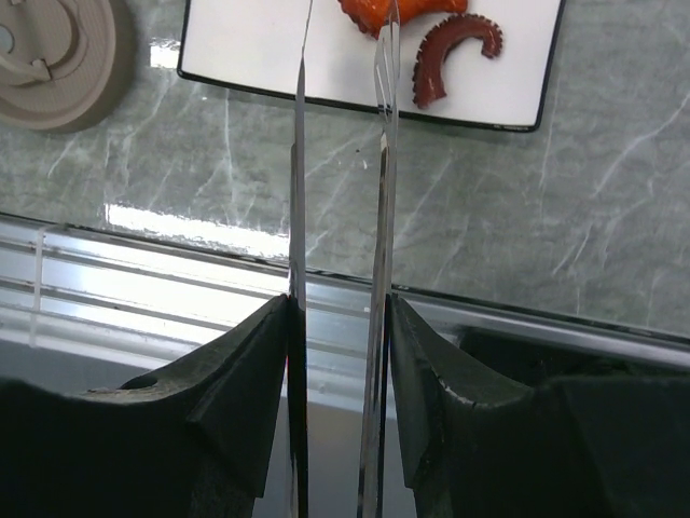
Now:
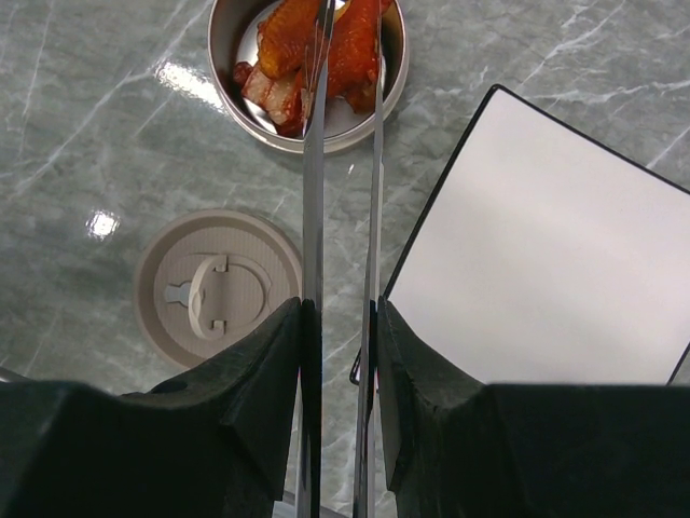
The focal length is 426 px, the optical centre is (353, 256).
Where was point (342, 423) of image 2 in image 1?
[212, 152]
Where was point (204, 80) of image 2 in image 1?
out of view
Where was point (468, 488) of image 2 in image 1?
on the gripper
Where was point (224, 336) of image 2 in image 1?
[53, 80]
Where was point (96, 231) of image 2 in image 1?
out of view
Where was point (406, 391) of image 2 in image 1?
on the gripper
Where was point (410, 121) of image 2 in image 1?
out of view
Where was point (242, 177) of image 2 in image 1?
out of view
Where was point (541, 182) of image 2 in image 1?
out of view
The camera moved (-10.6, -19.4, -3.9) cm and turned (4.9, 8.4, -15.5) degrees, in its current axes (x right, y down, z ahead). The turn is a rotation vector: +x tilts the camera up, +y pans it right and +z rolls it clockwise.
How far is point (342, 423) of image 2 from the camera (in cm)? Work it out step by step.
In image 1: (212, 152)
Lens distortion: small
Corrected for the turn = (212, 152) rotated by (-4.9, -8.4, 15.5) degrees = (173, 141)
Shift in y = 141 - 423 = -282 px
Pixels from centre = 141 - 256 = -115 px
Depth = (focal length * move down - pixels from centre * move ahead) / shift = (426 * (-19.4) - (-115) * (-3.9)) / (-282) = (-8264.4 - 448.5) / (-282) = -8712.9 / (-282) = 30.9 cm
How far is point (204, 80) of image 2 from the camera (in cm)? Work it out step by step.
In image 1: out of view, so can't triangulate
Depth by eye ≈ 28.3 cm
